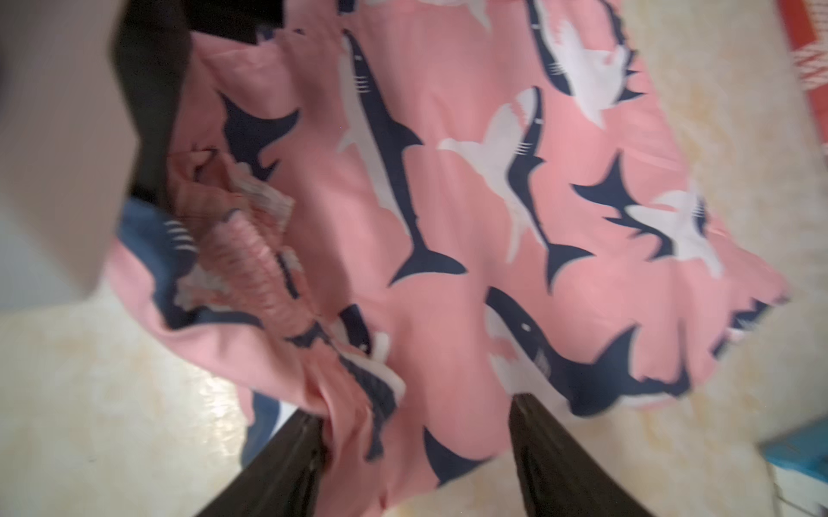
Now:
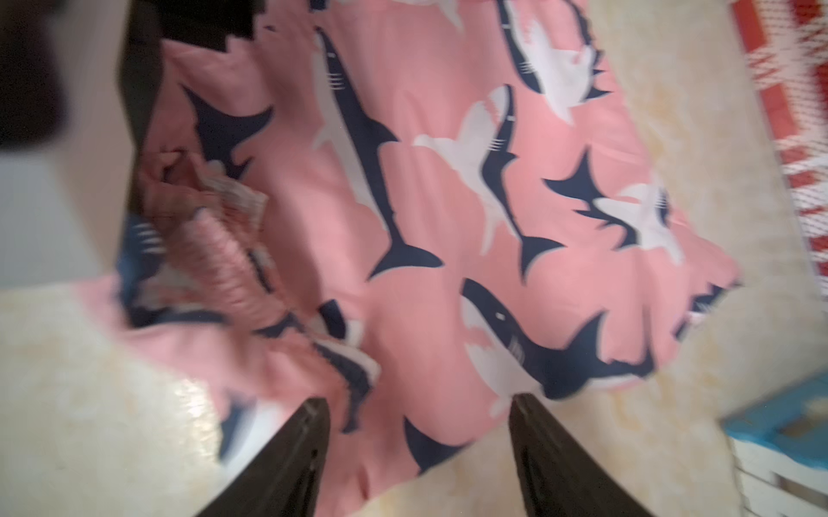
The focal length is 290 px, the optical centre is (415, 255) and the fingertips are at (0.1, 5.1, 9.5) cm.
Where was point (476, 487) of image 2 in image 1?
[495, 502]
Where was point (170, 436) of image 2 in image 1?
[194, 434]
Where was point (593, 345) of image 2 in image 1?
[624, 361]
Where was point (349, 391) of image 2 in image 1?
[373, 412]
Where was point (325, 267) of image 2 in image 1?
[347, 272]
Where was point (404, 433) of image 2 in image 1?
[423, 444]
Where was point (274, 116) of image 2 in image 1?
[301, 119]
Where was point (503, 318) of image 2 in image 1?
[528, 329]
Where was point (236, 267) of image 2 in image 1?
[269, 272]
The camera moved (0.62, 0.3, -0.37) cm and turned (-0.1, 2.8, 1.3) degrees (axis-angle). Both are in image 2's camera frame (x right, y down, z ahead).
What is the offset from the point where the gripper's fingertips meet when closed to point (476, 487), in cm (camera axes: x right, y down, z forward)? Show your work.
Match in image 1: (495, 502)
Lens distortion: small
Corrected for the turn = (495, 502) rotated by (0.1, -2.8, -1.3) degrees = (485, 496)
Parallax in x = 485 - 476 = 9 px, too small to triangulate
Depth by eye ~ 19.4 cm
Right of the camera ~ 4.1 cm
Down from the camera ~ 14.5 cm
Offset = (right, down, depth) - fingertips = (4.1, 14.5, 19.4) - (0.1, 5.1, 9.5) = (4.0, 9.4, 9.9) cm
If I closed now, would that point be between the fingertips? no
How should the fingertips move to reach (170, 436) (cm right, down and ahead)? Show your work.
Match in image 1: (194, 434)
Lens distortion: small
Corrected for the turn = (194, 434) rotated by (0.1, -2.8, -1.3) degrees = (175, 446)
Parallax in y = 446 - 436 = 10 px
Pixels from centre = 446 - 255 = 191 px
Depth = (focal length * move down - pixels from centre * move ahead) / parallax = (290 * 0.3 - 191 * (-0.37)) / 10 = (87 - (-70.67)) / 10 = 157.67 / 10 = 15.8 cm
Right of the camera ~ -13.4 cm
Down from the camera ~ 9.2 cm
Offset = (right, down, depth) - fingertips = (-13.4, 9.2, 15.8) - (0.1, 5.1, 9.5) = (-13.5, 4.1, 6.3) cm
If I closed now, would that point be between the fingertips? no
